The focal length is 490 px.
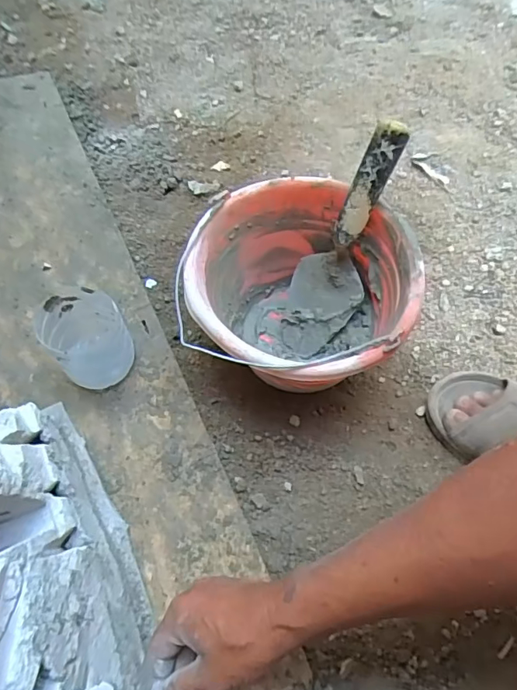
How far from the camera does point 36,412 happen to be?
0.534 m

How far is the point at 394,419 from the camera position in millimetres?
581

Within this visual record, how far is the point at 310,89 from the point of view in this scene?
33.90 inches

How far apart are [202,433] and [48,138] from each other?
56.6 centimetres

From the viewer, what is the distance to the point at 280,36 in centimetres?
95.0

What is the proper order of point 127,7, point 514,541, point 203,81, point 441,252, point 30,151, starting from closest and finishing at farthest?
point 514,541 → point 441,252 → point 30,151 → point 203,81 → point 127,7

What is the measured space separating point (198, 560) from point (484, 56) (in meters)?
0.970

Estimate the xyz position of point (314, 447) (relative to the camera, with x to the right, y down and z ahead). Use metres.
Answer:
(0.064, 0.117, 0.564)

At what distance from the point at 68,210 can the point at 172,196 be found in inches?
6.14

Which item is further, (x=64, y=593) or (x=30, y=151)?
(x=30, y=151)

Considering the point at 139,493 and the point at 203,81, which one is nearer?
the point at 139,493

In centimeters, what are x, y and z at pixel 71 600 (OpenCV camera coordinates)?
(-15.9, 21.7, 41.9)

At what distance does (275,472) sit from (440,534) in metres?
0.266

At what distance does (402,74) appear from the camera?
0.862m

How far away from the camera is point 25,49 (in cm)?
98.5

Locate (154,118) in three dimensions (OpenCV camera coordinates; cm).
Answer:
(-18.2, -39.5, 85.9)

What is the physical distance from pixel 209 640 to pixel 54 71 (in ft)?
3.236

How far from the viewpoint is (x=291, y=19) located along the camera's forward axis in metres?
0.977

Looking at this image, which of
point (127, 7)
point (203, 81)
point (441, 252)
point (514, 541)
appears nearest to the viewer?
point (514, 541)

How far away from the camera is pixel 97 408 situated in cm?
58.7

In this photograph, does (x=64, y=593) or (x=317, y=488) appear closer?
(x=64, y=593)

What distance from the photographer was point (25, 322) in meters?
0.636

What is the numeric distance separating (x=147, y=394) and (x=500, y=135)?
2.252 feet
